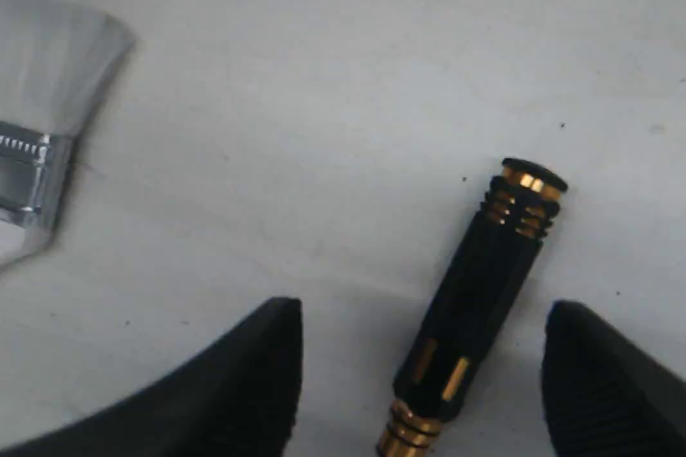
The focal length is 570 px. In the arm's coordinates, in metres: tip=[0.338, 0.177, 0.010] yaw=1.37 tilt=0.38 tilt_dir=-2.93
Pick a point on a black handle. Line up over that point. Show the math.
Black handle: pixel (480, 288)
Going straight down, the gripper lands at: (434, 322)
Gap right in the picture ≈ 0.011 m
Gap up in the picture ≈ 0.008 m
Picture right, in the arm's axes = (cos(yaw), sin(yaw)) = (cos(1.37), sin(1.37)) = (0.199, 0.980)
Picture up, in the arm's axes = (-sin(yaw), cos(yaw)) = (-0.980, 0.199)
Move = gap right * picture right + gap up * picture up = 0.011 * (0.199, 0.980) + 0.008 * (-0.980, 0.199) = (-0.006, 0.012) m
Target = tip + move = (0.338, 0.177) + (-0.006, 0.012) = (0.332, 0.189) m
Length of the move = sqrt((-0.006)^2 + 0.012^2) = 0.013 m
Lined up to begin with (within 0.02 m)? 0.013 < 0.02, so yes
